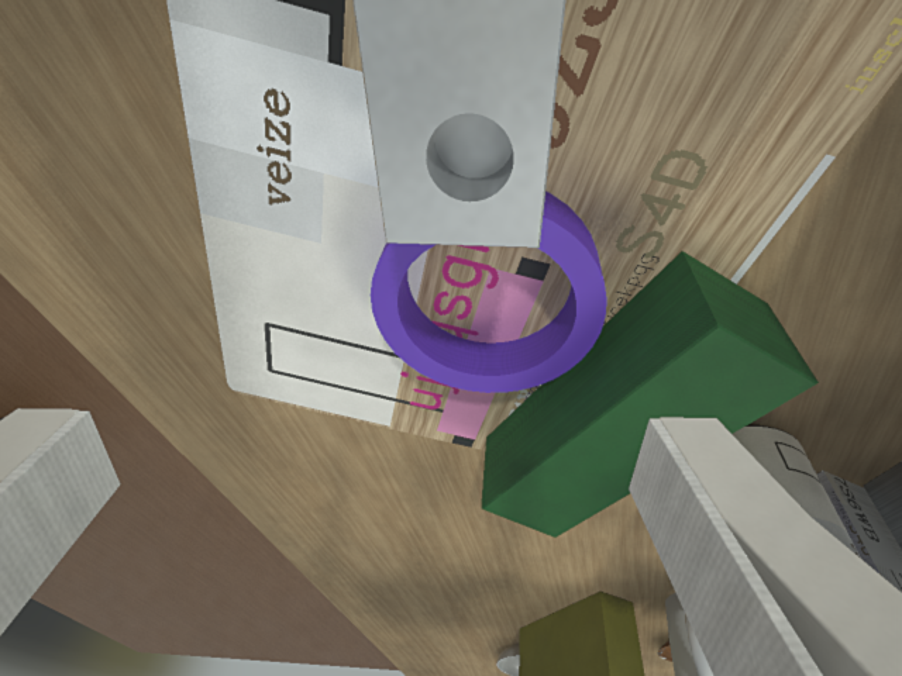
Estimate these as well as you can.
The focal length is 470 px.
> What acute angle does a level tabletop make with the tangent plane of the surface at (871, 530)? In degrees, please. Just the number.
90
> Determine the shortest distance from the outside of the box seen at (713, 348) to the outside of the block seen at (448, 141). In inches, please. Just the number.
2.9
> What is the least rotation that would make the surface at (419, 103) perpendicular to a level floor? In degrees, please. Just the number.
90
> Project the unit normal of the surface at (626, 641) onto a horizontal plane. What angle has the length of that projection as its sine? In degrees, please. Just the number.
90
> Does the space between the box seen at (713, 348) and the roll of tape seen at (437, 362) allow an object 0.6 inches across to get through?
No.
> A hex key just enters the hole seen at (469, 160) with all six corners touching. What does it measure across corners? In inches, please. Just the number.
0.9
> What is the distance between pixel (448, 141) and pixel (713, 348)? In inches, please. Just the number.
4.6
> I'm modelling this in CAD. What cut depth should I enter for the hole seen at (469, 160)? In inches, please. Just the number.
0.6
